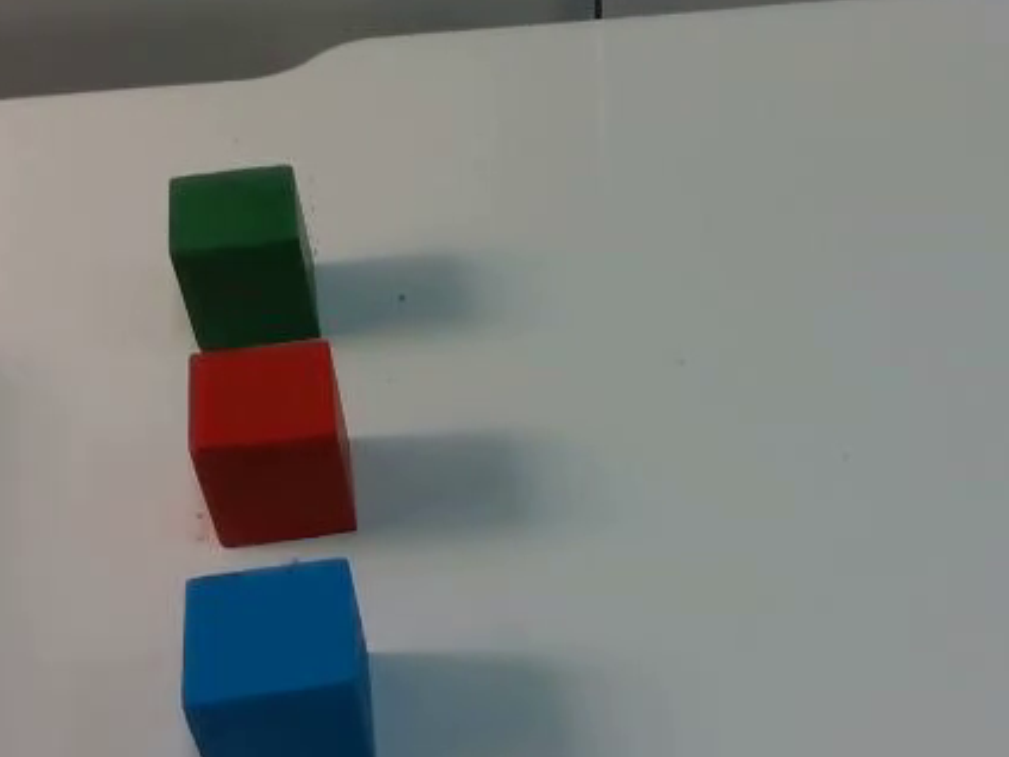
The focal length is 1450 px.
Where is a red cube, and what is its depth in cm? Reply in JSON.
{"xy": [274, 472], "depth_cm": 48.6}
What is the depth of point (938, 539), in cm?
50.2
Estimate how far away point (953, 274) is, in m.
0.59
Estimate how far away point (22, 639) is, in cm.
49.0
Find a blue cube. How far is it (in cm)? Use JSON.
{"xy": [279, 674], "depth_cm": 41.1}
